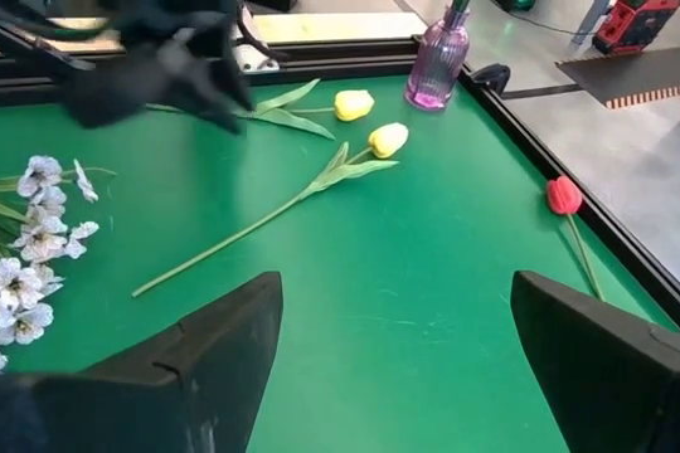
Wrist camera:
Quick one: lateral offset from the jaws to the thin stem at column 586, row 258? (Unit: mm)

right 244 millimeters

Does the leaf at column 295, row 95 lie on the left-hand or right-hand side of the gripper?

left

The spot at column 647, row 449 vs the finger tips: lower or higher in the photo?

lower

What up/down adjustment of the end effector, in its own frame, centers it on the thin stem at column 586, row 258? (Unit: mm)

down 138 millimeters

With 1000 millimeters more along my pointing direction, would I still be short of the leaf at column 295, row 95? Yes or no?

no

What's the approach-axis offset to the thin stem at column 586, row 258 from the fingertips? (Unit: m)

roughly 0.309 meters

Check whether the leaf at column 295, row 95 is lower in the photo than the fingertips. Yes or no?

no

